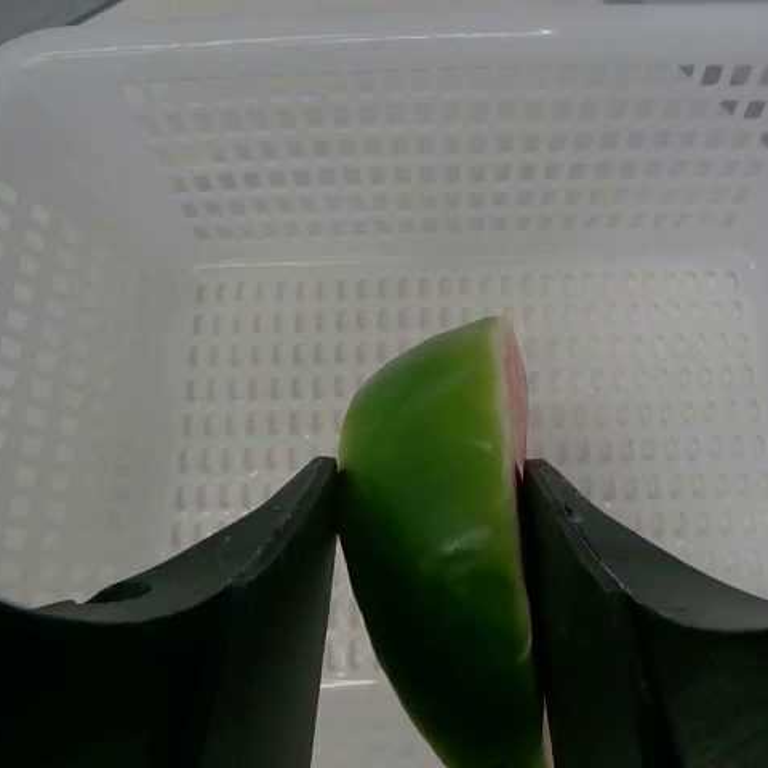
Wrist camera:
For reaching the bagged watermelon wedge, does the basket at x=202, y=223 go up or down in the picture?
Options: up | down
down
If the goal is clearance from the basket at x=202, y=223, is the correct sideways move for the gripper right or left?
Options: right | left
right
If the basket at x=202, y=223 is the reference, is the bagged watermelon wedge farther from the camera or closer?
Options: farther | closer
closer
The basket at x=202, y=223: which way does the bagged watermelon wedge have to move to get there, right or left?
Options: right | left
left
